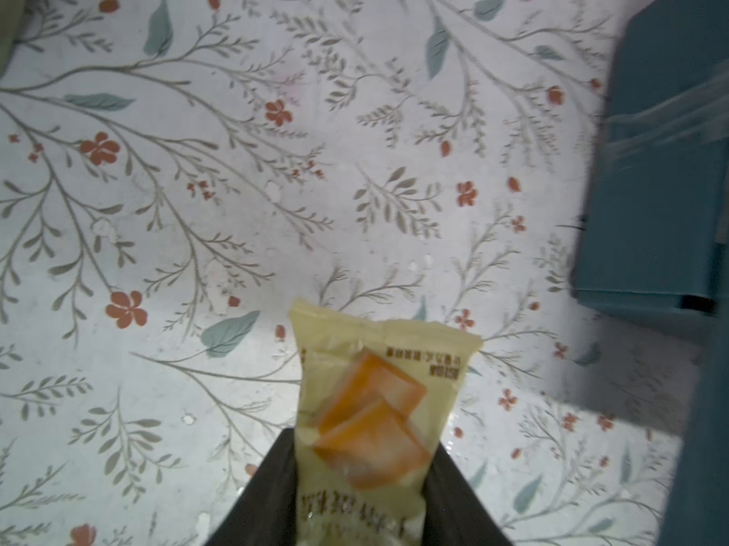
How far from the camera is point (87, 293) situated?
0.149 m

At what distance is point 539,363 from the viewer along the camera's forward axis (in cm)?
21.5

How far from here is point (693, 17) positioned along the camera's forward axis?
186 millimetres

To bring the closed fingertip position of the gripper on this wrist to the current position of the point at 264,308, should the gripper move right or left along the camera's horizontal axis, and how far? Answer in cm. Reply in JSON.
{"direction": "left", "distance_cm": 5.5}

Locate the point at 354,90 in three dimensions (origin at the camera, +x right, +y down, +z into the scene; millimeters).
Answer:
(-6, -103, 183)

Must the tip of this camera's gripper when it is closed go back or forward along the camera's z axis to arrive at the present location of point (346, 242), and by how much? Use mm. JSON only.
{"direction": "forward", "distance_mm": 85}

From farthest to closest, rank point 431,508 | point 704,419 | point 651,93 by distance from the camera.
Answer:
1. point 651,93
2. point 704,419
3. point 431,508

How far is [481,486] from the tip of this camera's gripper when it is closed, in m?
0.154

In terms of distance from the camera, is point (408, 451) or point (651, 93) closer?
point (408, 451)

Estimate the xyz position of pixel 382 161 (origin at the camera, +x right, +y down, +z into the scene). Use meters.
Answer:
(0.011, -0.064, 0.187)

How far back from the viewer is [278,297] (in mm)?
171

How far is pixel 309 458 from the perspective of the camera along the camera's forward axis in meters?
0.072

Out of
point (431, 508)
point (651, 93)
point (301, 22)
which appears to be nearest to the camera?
point (431, 508)

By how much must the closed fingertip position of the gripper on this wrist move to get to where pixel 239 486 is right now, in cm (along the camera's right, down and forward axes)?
(-6.7, 5.8, 6.9)

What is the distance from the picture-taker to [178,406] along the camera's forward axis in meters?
0.158

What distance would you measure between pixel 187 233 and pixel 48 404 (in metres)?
0.098

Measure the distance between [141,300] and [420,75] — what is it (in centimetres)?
20.2

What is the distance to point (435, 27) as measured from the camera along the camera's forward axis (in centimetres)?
19.8

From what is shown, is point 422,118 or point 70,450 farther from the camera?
point 422,118

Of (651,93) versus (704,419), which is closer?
(704,419)

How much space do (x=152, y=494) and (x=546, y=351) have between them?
250 mm

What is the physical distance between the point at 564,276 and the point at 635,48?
16.1 cm

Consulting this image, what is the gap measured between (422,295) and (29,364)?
20.1 cm

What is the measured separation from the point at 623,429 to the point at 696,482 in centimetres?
11.1

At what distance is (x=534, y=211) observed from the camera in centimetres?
21.6

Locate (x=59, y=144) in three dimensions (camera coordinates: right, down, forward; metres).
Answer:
(-0.147, -0.059, 0.147)

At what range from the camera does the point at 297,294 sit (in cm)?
17.3
